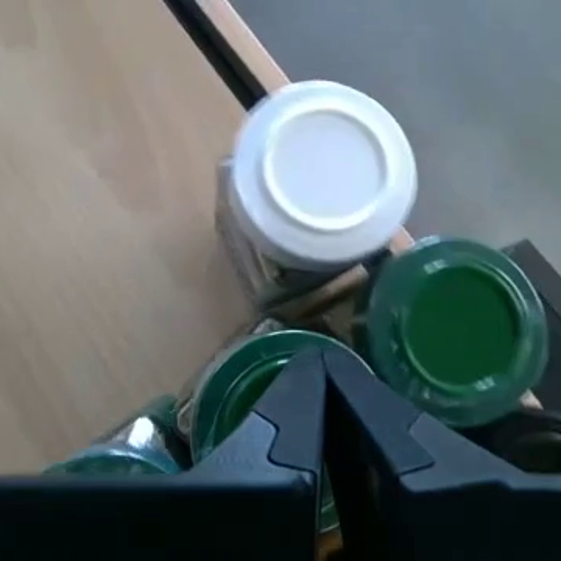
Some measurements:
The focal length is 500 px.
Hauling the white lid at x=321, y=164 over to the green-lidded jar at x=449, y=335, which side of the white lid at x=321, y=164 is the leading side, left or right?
Right.
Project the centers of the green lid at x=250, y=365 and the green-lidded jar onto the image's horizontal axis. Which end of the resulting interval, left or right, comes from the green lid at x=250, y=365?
Left.
